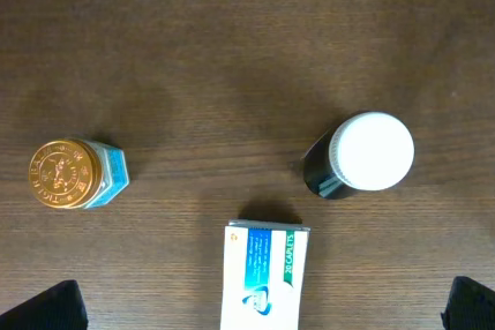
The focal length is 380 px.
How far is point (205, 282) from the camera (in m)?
0.26
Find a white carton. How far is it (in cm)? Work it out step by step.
Position in the image: (263, 252)
Edges: (223, 296), (299, 301)
Span in the image = √((299 − 223)² + (301 − 296)²) = 76 px
Real span ≈ 4.5 cm
Depth = focal length × real span ÷ span in the image = 380 × 4.5 ÷ 76 = 22.5 cm
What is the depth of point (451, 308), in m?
0.09
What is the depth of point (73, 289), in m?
0.09
